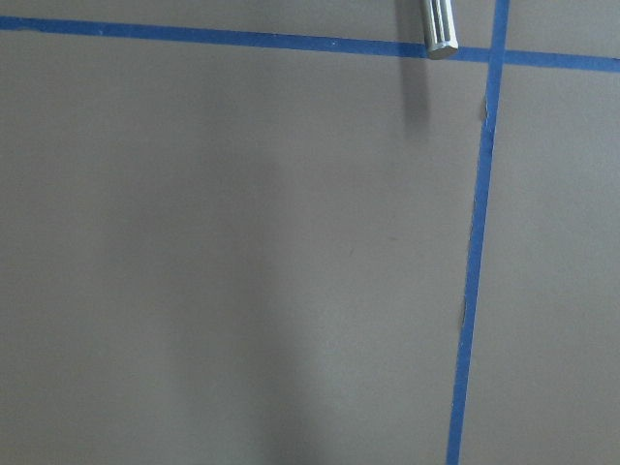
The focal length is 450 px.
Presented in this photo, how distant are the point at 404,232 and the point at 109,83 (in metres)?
0.244

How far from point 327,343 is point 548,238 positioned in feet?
0.608

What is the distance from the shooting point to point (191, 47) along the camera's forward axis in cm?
32.6

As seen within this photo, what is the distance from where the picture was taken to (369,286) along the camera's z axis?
0.342 m

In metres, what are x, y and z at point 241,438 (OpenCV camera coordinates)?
(-0.055, 0.164, 0.353)

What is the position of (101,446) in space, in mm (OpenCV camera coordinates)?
(-167, 171, 355)

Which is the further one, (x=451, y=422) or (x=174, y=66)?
(x=451, y=422)

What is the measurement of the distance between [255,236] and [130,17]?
0.183m

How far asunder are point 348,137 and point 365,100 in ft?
0.097

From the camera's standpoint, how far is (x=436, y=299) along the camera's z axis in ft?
1.124

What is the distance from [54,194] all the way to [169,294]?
0.114m

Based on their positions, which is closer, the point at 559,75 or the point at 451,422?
the point at 559,75

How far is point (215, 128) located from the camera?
1.087ft

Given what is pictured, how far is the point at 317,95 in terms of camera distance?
0.329 m

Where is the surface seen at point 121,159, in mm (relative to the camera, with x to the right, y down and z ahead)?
(-141, -53, 334)

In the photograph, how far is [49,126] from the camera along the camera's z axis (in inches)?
13.07

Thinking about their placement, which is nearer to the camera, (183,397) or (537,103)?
(537,103)

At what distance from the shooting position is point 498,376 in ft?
1.142

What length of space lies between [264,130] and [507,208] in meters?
0.190

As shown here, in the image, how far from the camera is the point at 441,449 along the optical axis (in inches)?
13.92

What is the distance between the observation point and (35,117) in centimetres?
33.2
